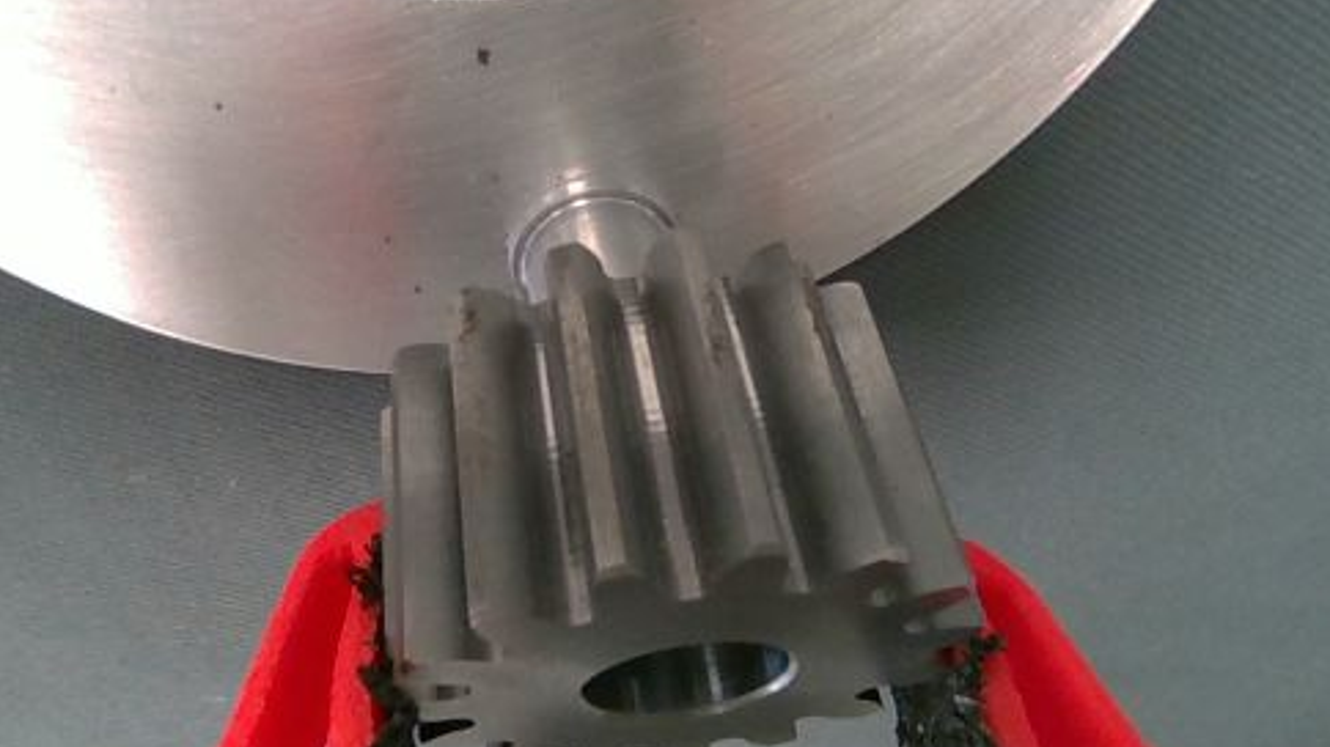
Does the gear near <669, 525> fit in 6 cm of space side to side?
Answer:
Yes.
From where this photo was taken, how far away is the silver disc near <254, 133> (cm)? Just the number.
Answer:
9.3
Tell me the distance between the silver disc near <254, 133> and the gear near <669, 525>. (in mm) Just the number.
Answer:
51
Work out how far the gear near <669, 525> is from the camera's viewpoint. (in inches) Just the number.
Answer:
2.7
